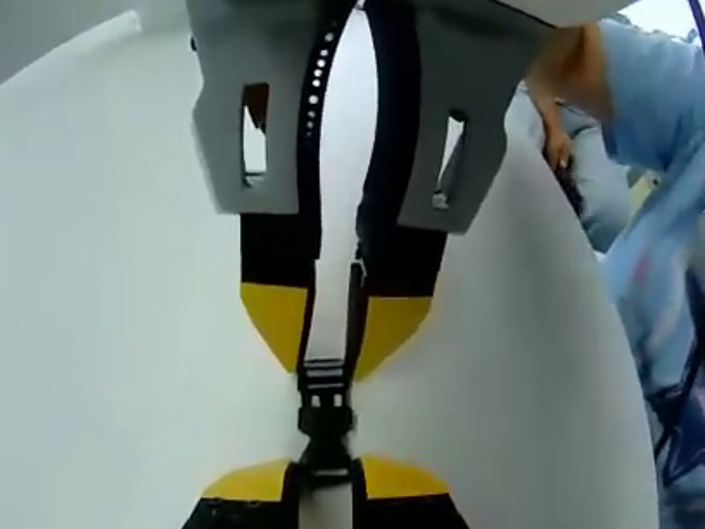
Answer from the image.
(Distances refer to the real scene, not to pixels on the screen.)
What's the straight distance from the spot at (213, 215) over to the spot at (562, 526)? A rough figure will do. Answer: About 24 cm
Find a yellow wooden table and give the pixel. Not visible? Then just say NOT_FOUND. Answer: NOT_FOUND
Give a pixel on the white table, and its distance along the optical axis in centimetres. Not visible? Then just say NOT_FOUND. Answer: (23, 410), 11 cm
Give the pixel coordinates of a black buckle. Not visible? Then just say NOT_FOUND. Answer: (323, 420)
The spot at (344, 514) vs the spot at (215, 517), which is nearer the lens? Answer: The spot at (215, 517)
